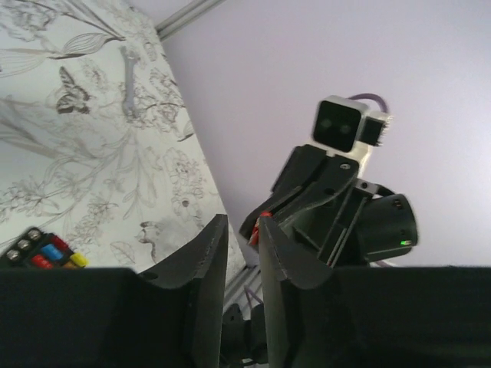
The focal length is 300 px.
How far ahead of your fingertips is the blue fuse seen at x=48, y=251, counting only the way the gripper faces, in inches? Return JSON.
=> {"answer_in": 2.6}
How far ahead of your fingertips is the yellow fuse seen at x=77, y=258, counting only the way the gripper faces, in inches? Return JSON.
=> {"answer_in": 2.8}
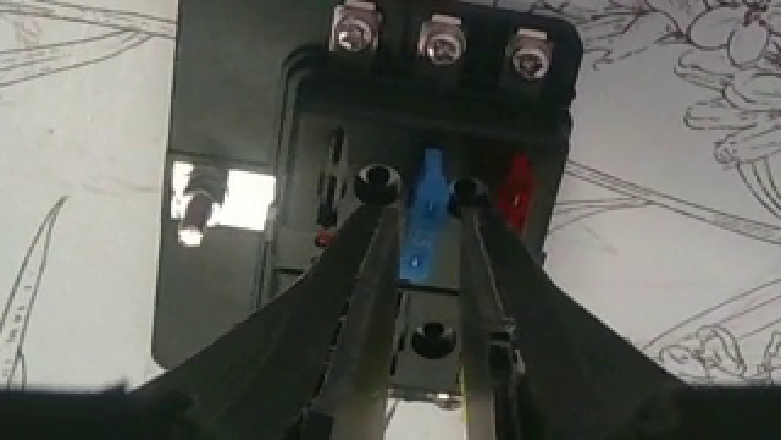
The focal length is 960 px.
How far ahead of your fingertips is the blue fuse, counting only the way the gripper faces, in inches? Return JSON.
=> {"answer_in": 0.4}
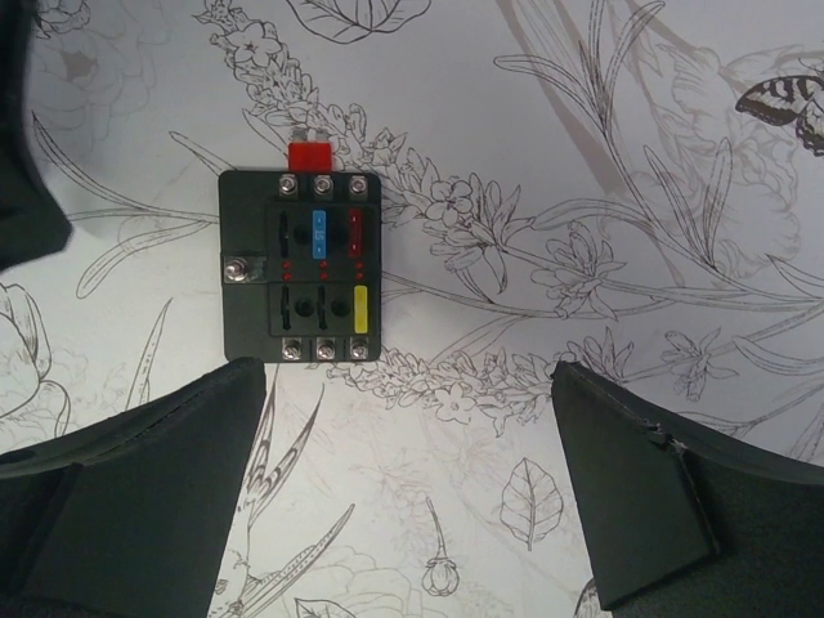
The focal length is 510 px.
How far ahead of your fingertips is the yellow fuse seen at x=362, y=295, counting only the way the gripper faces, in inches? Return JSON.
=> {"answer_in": 2.2}
